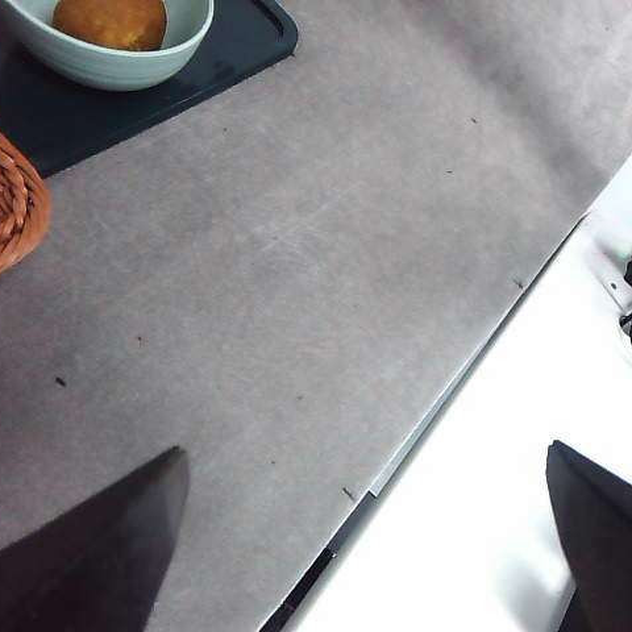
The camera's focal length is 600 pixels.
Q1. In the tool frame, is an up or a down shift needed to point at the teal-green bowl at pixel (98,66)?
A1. up

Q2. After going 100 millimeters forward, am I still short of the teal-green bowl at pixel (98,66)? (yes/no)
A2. yes

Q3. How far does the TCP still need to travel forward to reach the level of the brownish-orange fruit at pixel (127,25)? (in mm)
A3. 274

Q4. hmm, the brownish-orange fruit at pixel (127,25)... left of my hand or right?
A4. left

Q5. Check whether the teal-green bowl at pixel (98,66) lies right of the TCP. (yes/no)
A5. no

